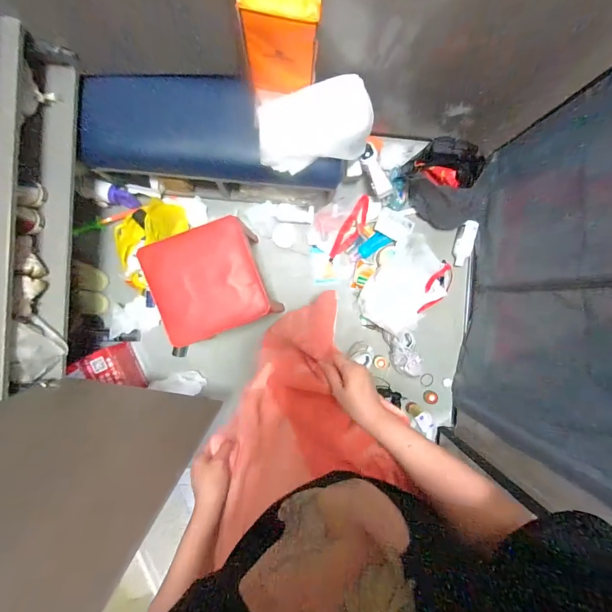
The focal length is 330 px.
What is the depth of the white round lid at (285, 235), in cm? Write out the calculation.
Edges: (284, 223), (284, 248)
True size ≈ 10.0 cm
Apparent size = 248 - 223 = 25 px
Distance from the camera = focal length · true size / apparent size = 330 · 10.0 / 25 = 132.0 cm
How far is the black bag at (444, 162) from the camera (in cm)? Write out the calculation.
Edges: (405, 163), (481, 173)
True size ≈ 25.9 cm
Apparent size = √((481 - 405)² + (173 - 163)²) = 77 px
Distance from the camera = focal length · true size / apparent size = 330 · 25.9 / 77 = 111.0 cm
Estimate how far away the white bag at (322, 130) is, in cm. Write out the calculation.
Edges: (258, 137), (373, 109)
True size ≈ 35.2 cm
Apparent size = √((373 - 258)² + (137 - 109)²) = 118 px
Distance from the camera = focal length · true size / apparent size = 330 · 35.2 / 118 = 98.4 cm
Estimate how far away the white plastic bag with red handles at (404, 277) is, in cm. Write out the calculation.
Edges: (430, 247), (362, 317)
True size ≈ 36.9 cm
Apparent size = √((430 - 362)² + (317 - 247)²) = 98 px
Distance from the camera = focal length · true size / apparent size = 330 · 36.9 / 98 = 124.3 cm
